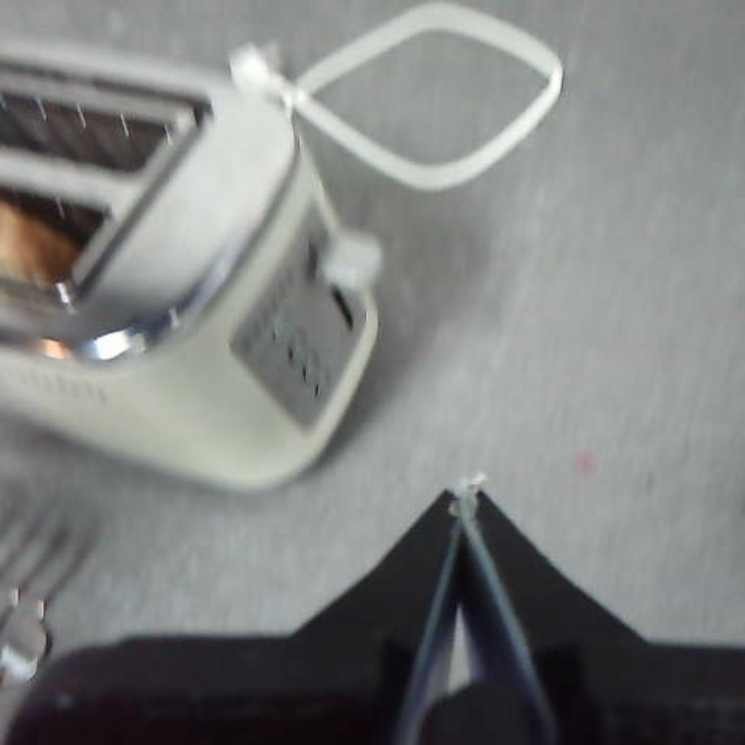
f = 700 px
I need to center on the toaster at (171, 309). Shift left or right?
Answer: left
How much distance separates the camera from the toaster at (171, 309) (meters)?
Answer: 0.262
